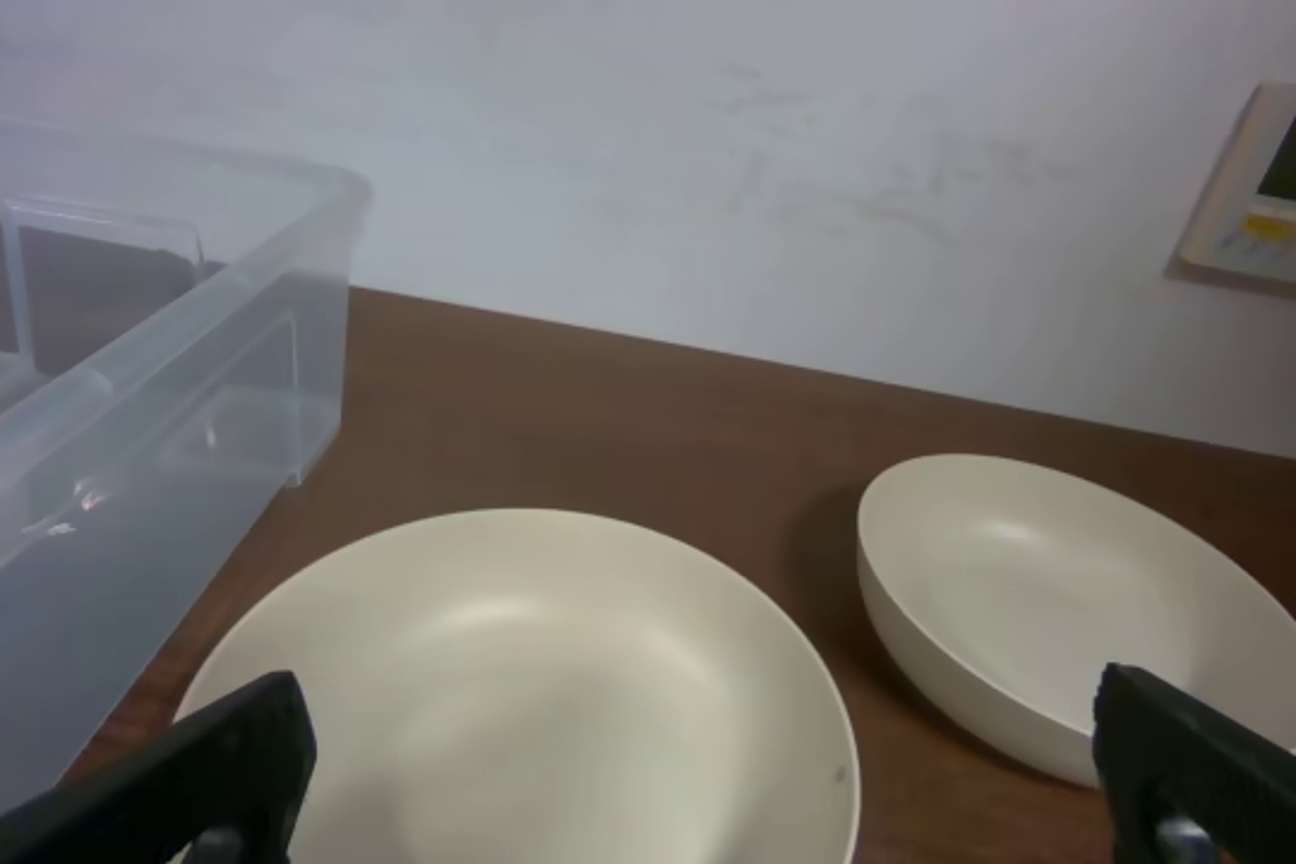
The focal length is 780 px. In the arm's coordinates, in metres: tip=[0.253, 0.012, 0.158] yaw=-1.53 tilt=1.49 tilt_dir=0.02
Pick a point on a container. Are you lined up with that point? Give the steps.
Container: pixel (140, 260)
Where the gripper would land if lowered vertically: below the image
Error right in the image ~ -0.279 m
Error up in the image ~ 0.334 m
Image right, in the arm's axes = (cos(yaw), sin(yaw)) = (cos(-1.53), sin(-1.53)) = (0.041, -0.999)
Image up, in the arm's axes = (-sin(yaw), cos(yaw)) = (0.999, 0.041)
Move = error right * image right + error up * image up = -0.279 * (0.041, -0.999) + 0.334 * (0.999, 0.041) = (0.322, 0.292) m
New position = tip + move = (0.253, 0.012) + (0.322, 0.292) = (0.575, 0.304) m
Length of the move = sqrt(0.322**2 + 0.292**2) = 0.435 m
Lined up (within 0.02 m)? 0.435 >= 0.02, so no
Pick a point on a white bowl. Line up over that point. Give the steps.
White bowl: pixel (1035, 584)
Where the gripper would land if lowered vertically: below the image
Error right in the image ~ 0.223 m
Error up in the image ~ 0.265 m
Image right, in the arm's axes = (cos(yaw), sin(yaw)) = (cos(-1.53), sin(-1.53)) = (0.041, -0.999)
Image up, in the arm's axes = (-sin(yaw), cos(yaw)) = (0.999, 0.041)
Move = error right * image right + error up * image up = 0.223 * (0.041, -0.999) + 0.265 * (0.999, 0.041) = (0.274, -0.212) m
New position = tip + move = (0.253, 0.012) + (0.274, -0.212) = (0.527, -0.200) m
Length of the move = sqrt(0.274**2 + (-0.212)**2) = 0.346 m
Lined up before the move (within 0.02 m)? 0.346 >= 0.02, so no
